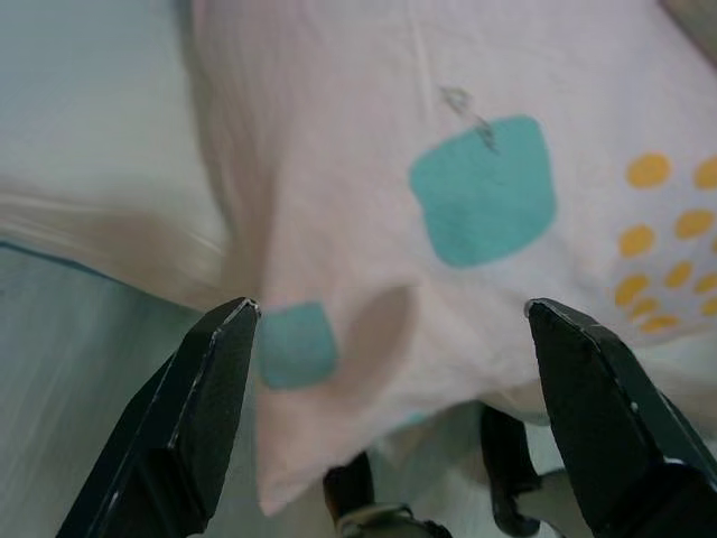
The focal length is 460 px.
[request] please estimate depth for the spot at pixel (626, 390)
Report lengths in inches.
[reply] It's about 3.0 in away.
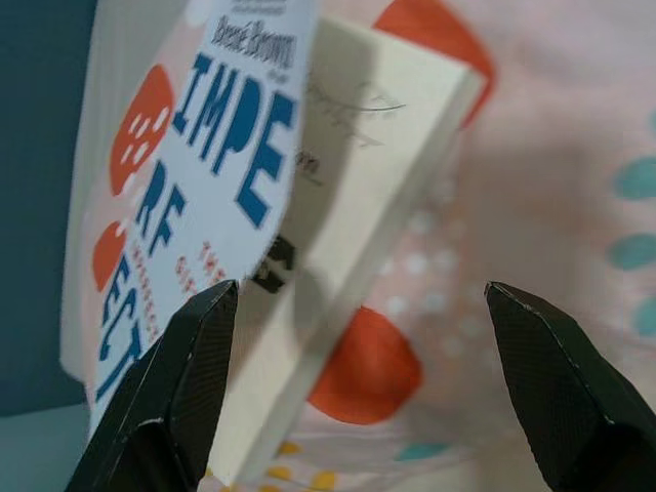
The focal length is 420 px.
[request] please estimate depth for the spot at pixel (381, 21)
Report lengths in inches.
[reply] It's about 5.7 in away.
